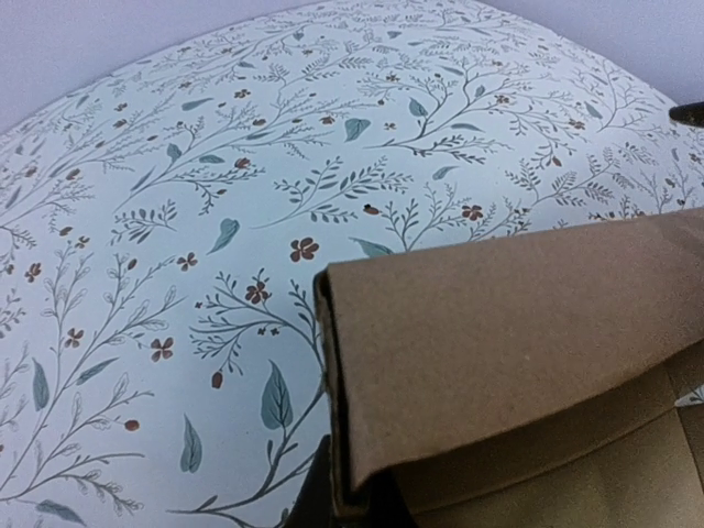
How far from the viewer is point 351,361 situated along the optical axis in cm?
6.3

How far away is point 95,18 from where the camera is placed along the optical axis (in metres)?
0.336

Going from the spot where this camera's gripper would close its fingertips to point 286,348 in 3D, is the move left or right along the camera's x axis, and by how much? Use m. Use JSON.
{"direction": "left", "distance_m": 0.030}

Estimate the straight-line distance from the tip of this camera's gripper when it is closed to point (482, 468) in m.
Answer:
0.077

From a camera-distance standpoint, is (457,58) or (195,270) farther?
(457,58)

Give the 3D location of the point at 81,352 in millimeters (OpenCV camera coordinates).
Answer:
(-147, 52, 167)

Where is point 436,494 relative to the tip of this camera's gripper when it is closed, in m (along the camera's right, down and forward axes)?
(0.034, 0.041, 0.034)

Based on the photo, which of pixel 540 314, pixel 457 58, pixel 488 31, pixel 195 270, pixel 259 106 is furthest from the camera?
pixel 488 31

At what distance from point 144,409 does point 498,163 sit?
26.9 centimetres

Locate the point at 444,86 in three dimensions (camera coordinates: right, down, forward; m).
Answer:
(0.090, -0.162, 0.320)

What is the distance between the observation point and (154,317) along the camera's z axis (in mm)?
182

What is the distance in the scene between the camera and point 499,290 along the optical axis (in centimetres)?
7.3

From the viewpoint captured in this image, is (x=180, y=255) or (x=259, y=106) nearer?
(x=180, y=255)

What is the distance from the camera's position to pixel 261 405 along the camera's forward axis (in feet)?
0.509

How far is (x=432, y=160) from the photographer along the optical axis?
9.93 inches

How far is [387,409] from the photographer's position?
0.180 ft

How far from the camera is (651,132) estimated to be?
0.295 m

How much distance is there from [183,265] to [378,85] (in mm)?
237

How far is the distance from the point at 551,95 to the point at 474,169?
0.585 feet

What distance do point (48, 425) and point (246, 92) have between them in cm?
30.7

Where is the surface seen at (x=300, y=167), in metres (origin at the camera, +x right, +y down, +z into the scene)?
(-0.033, -0.062, 0.249)

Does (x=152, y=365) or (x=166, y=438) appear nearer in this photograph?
(x=166, y=438)

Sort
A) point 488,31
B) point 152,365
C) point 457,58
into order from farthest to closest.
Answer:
1. point 488,31
2. point 457,58
3. point 152,365

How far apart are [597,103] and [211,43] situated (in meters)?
0.472

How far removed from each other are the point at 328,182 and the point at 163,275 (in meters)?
0.118

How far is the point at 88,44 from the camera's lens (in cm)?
35.4

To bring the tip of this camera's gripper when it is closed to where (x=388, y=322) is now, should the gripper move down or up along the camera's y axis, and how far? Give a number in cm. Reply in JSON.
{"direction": "up", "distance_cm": 4.1}
